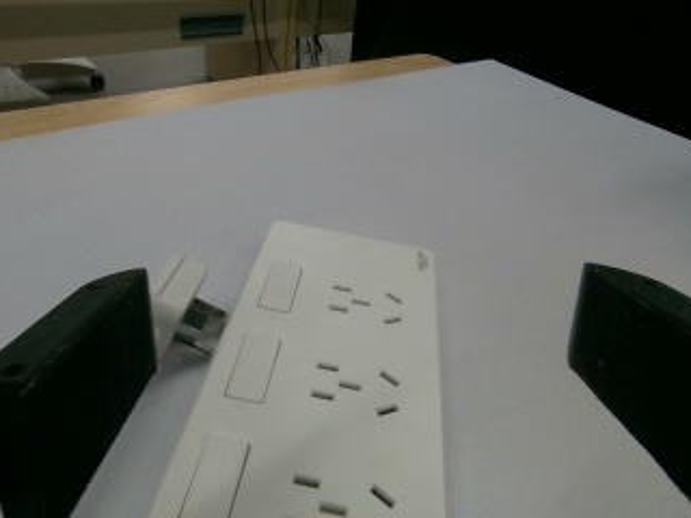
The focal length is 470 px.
[request] Need depth of the strip at [331, 378] from the camera.
[reply] Roughly 7 in.
[request] Does the gap between the lens and the white plug at [180, 296] exceed 20 in? True or false?
[reply] False
[request] From the camera, how far is pixel [134, 257]?
[reply] It's about 9 in away.
[request] Measure the straight-line distance from the strip at [331, 378] to pixel [426, 225].
[reply] I'd say 6 in.
[request] What's the z-distance of pixel [253, 376] from the camera?
[reply] I'd estimate 7 in.
[request] Range to pixel [150, 65]?
[reply] Pixel [150, 65] sits about 78 in away.
[request] Depth-wise, which is further back, pixel [689, 195] or pixel [145, 42]?
[reply] Pixel [145, 42], it's more distant.
